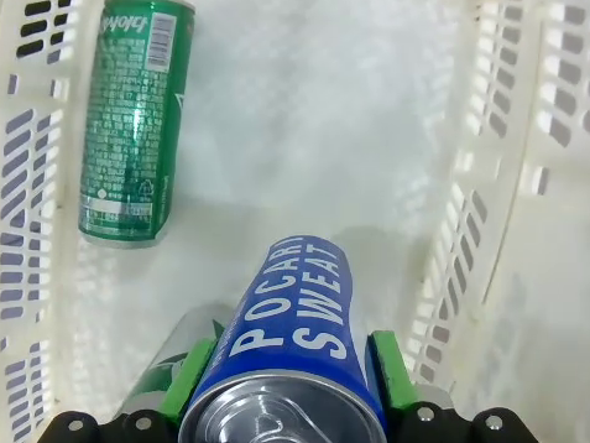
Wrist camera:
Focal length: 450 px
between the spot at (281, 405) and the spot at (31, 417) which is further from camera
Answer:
spot at (31, 417)
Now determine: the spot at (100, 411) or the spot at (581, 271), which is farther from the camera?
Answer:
spot at (100, 411)
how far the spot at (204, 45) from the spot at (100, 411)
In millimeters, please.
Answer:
269
